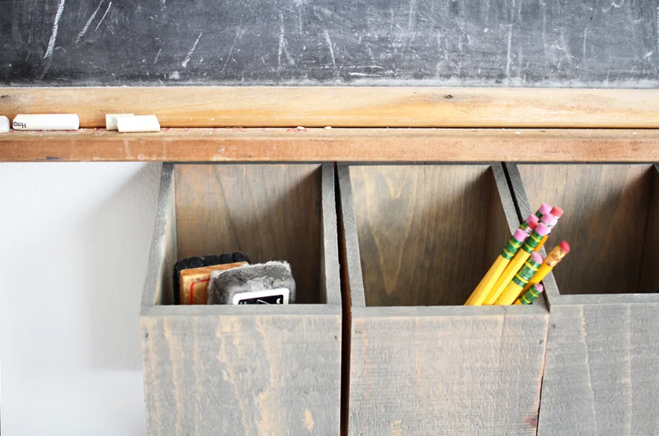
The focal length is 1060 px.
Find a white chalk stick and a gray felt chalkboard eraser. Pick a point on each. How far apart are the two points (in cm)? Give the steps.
White chalk stick: at (47, 122), depth ≈ 71.9 cm
Gray felt chalkboard eraser: at (253, 285), depth ≈ 66.8 cm
Offset in the image plane ≈ 18.0 cm
Depth offset = 71.9 - 66.8 = 5.1 cm
Straight-line distance = sqrt(offset in the image plane^2 + depth offset^2) = sqrt(18.0^2 + 5.1^2) = 18.7 cm
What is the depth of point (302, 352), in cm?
63.0
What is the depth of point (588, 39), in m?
0.737
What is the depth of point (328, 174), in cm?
73.9
